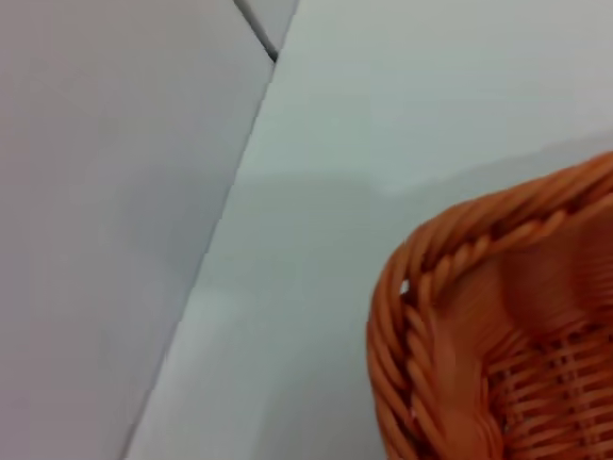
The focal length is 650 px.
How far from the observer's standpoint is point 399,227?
266 millimetres

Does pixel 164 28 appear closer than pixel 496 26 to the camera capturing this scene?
Yes

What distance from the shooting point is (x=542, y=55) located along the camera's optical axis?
0.257m

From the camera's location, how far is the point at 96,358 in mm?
234

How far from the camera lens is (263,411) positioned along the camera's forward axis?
268 mm

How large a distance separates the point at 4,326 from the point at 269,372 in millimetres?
118

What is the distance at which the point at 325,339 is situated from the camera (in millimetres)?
268

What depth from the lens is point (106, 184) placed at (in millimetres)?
204

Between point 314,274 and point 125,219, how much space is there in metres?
0.088

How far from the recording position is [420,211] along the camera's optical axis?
0.265 meters

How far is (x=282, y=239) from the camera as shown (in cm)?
27.9

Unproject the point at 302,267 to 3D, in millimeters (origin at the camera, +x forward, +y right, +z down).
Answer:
(276, -2, 16)

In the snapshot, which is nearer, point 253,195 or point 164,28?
point 164,28

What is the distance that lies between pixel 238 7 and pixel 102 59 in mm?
78

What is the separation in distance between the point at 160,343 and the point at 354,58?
0.485 ft

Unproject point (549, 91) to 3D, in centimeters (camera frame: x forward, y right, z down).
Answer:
(25.4, 9.3, -5.3)

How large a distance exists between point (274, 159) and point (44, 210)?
12.1 centimetres

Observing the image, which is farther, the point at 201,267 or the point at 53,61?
the point at 201,267

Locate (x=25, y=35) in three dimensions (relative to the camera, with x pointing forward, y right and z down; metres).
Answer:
(0.155, -0.067, -0.046)

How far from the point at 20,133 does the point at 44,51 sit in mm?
21

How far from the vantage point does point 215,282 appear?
284 millimetres
